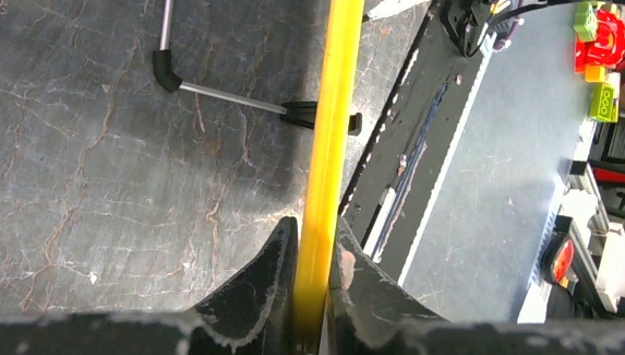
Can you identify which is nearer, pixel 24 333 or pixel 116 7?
pixel 24 333

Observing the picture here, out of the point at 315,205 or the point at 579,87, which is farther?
the point at 579,87

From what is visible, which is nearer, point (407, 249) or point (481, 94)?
point (407, 249)

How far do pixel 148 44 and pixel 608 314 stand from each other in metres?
1.128

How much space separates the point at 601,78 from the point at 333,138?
37.42 inches

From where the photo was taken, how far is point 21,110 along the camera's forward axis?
0.762 feet

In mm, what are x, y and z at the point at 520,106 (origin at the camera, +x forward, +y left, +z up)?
(664, -296, 101)

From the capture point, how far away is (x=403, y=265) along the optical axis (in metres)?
0.485

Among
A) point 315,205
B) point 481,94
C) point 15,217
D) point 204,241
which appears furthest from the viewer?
point 481,94

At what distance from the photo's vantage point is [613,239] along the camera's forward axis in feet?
3.290

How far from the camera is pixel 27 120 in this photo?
9.25 inches

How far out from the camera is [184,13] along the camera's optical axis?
287 millimetres

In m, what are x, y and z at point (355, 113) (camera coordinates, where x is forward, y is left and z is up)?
(0.409, -0.037, 0.056)

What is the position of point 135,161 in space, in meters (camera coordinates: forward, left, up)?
(0.276, 0.103, 0.010)

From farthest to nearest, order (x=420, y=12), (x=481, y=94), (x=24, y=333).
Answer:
(x=481, y=94) > (x=420, y=12) > (x=24, y=333)

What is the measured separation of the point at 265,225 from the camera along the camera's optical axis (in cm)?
35.1

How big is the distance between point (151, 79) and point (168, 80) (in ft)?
0.035

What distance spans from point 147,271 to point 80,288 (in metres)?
0.039

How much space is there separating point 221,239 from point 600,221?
0.907 metres

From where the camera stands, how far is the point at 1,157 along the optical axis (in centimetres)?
22.9

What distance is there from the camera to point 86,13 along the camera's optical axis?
0.815ft

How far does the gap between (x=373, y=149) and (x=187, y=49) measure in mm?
203

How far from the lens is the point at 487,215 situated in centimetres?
61.5
